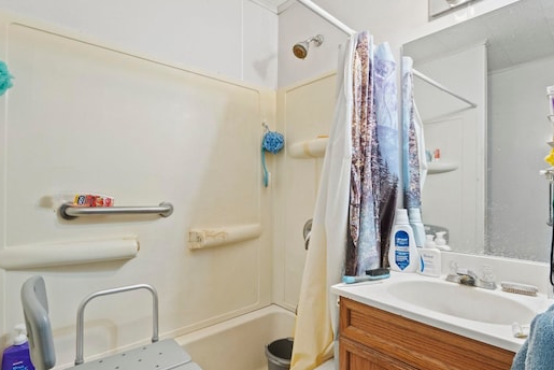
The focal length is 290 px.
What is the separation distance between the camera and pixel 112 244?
1360 millimetres

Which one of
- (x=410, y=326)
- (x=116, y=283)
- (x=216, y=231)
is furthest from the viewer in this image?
(x=216, y=231)

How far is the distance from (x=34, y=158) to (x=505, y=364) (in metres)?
1.75

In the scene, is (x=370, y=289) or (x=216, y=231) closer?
(x=370, y=289)

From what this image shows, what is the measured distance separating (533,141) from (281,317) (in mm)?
1596

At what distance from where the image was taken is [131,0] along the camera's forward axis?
1.52 m

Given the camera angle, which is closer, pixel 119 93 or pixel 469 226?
pixel 469 226

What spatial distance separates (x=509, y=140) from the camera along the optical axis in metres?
1.07

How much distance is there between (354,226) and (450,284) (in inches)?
16.1

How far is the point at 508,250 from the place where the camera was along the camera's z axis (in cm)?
107

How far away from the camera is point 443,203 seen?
1.27 meters

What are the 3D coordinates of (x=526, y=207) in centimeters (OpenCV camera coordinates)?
(88, 8, 103)

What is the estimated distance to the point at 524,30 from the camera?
1.07m

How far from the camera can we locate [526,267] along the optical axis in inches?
39.9

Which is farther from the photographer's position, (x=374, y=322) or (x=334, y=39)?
(x=334, y=39)

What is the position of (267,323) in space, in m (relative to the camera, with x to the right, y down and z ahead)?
(-0.06, 0.91, 1.89)

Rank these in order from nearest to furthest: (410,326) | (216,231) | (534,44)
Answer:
(410,326), (534,44), (216,231)

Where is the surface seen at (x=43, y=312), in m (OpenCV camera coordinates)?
(-0.60, 0.33, 0.75)

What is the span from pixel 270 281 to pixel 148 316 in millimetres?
806

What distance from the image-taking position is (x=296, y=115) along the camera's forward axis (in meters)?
1.93

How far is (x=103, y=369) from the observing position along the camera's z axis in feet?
3.37

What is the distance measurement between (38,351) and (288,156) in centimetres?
154

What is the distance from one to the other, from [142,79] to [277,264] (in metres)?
1.38
